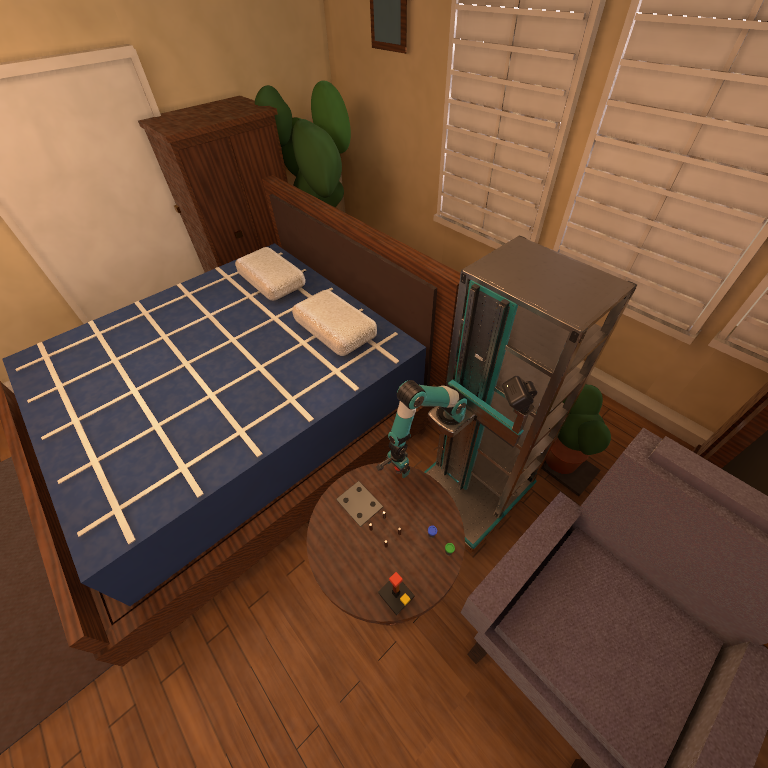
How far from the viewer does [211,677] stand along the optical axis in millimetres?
2085

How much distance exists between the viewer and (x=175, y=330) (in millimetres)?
2684

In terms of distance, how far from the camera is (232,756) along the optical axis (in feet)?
6.169

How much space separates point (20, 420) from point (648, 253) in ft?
13.644

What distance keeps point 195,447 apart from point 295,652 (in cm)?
123.4

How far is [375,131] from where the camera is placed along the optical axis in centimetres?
379.8

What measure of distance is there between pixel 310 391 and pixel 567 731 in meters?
1.876

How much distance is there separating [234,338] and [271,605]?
1.649 m

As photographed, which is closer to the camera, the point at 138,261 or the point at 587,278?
the point at 587,278

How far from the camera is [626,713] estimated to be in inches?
55.45

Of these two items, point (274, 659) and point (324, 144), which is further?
point (324, 144)

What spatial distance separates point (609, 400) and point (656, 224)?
1.404 metres

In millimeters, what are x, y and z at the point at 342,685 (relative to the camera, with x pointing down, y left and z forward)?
(1556, 214, 2046)

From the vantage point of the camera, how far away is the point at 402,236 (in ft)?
14.101

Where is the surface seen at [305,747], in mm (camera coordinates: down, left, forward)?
(1736, 375, 1893)

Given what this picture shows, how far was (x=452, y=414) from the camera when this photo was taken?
5.994 feet

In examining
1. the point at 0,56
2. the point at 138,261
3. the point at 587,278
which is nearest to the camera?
the point at 587,278

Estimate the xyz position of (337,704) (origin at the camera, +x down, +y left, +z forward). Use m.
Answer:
(1.614, 0.234, 1.996)

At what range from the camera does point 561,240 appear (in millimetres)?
2880

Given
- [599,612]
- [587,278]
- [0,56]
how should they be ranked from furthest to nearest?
1. [0,56]
2. [599,612]
3. [587,278]

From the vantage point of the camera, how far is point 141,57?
2.878 meters

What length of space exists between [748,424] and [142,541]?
10.024 feet
